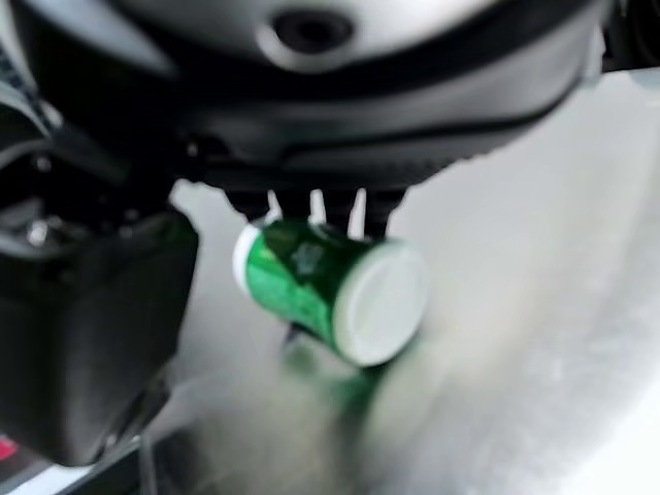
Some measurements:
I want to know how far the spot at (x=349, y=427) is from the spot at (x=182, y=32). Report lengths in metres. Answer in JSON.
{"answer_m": 0.117}
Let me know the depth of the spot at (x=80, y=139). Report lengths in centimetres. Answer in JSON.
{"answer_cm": 5.7}
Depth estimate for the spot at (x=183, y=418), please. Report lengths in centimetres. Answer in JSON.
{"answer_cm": 14.3}
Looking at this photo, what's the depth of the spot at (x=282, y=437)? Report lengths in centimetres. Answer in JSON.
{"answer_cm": 11.7}
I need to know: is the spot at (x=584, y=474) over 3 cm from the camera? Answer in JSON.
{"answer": true}
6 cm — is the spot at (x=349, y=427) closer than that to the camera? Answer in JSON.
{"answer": false}
